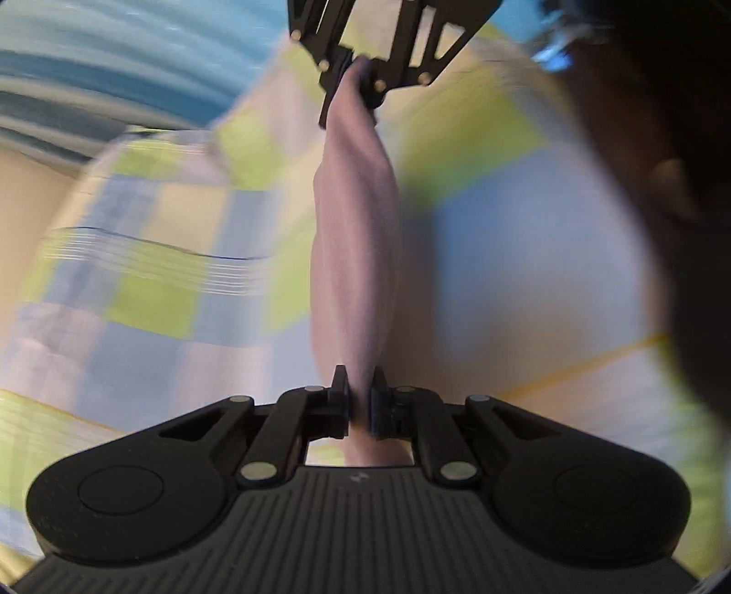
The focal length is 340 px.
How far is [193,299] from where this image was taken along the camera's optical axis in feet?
1.737

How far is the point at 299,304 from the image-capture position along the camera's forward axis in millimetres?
442

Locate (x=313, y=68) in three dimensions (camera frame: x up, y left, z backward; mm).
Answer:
(402, 83, -511)

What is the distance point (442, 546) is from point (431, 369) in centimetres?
20.5

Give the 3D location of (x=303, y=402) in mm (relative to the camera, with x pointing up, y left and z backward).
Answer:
(-34, 18, -101)

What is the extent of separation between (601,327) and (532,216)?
0.307ft

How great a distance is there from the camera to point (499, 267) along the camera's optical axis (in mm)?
222

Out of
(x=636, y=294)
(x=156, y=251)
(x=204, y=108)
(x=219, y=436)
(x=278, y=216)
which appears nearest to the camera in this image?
(x=219, y=436)

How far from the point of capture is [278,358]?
1.431 feet

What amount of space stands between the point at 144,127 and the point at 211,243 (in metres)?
0.457

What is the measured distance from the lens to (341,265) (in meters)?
0.155

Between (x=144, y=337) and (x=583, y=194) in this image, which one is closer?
(x=583, y=194)

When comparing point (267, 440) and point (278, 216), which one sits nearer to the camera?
point (267, 440)

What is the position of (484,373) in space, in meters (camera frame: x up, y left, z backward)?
(-0.053, -0.081, -0.205)

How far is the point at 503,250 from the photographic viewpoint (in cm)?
22.3

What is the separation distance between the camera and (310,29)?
0.158 meters

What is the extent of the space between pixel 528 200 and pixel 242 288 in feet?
1.595

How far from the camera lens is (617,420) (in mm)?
130

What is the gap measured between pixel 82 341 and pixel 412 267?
0.487 m

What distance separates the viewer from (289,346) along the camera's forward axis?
42.4cm

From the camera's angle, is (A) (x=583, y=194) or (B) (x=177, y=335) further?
(B) (x=177, y=335)

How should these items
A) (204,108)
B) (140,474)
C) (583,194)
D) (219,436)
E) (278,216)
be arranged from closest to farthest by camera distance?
(140,474) < (219,436) < (583,194) < (278,216) < (204,108)

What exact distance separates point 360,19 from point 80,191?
662 mm
